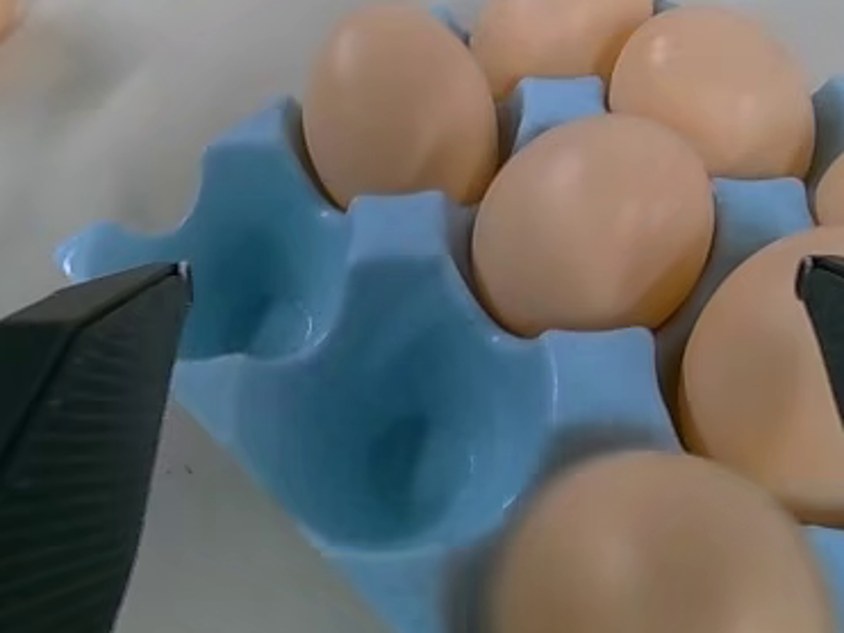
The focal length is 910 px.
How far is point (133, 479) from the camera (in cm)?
8.2
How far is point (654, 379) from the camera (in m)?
0.144
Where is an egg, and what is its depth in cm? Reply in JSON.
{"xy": [663, 611], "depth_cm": 11.4}
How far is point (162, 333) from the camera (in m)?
0.093
